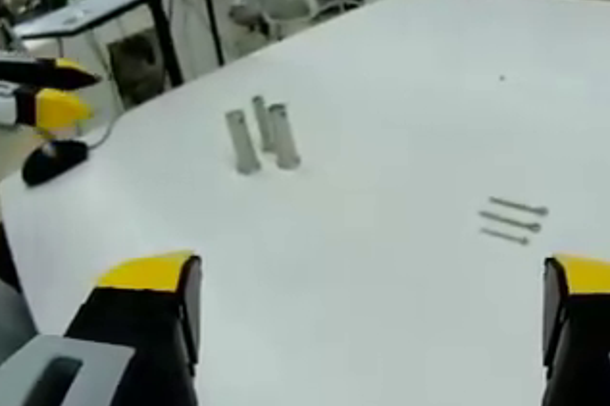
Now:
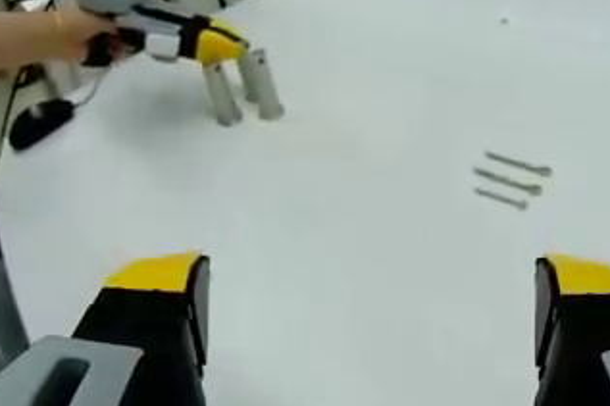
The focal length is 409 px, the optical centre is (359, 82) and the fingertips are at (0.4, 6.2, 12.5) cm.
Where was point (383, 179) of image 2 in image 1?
[396, 222]
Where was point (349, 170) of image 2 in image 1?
[364, 214]
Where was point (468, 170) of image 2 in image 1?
[473, 213]
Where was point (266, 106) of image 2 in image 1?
[284, 156]
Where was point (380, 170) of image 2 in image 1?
[392, 214]
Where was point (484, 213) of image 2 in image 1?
[488, 251]
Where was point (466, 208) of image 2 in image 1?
[471, 248]
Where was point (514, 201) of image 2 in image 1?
[516, 238]
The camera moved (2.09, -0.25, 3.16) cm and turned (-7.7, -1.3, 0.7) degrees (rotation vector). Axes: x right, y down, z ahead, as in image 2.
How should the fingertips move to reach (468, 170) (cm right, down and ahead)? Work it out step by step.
Match in image 1: (473, 213)
Lens distortion: too large to triangulate
Depth by eye ≈ 28.4 cm
Right of the camera ≈ 7.9 cm
Down from the camera ≈ 6.4 cm
Offset = (right, down, depth) − fingertips = (7.9, 6.4, 28.4) − (0.4, 6.2, 12.5) = (7.5, 0.2, 15.9) cm
Would closing now pinch that exact spot? no
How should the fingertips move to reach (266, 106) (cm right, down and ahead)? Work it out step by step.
Match in image 1: (284, 156)
Lens distortion: small
With the camera's turn undone = (284, 156) rotated by (7.7, 1.3, -0.7) degrees = (295, 101)
Disparity in x = 295 − 266 = 29 px
Pixels from centre = 295 − 359 = -64 px
Depth = (focal length × move right − pixels from centre × move ahead) ÷ disparity = (409 × 2.09 − (-64) × 3.16) ÷ 29 = (854.81 − (-202.24)) ÷ 29 = 1057.05 ÷ 29 = 36.4 cm
Right of the camera ≈ -8.5 cm
Down from the camera ≈ 2.3 cm
Offset = (right, down, depth) − fingertips = (-8.5, 2.3, 36.4) − (0.4, 6.2, 12.5) = (-8.9, -3.9, 23.9) cm
Would closing now pinch that exact spot? no
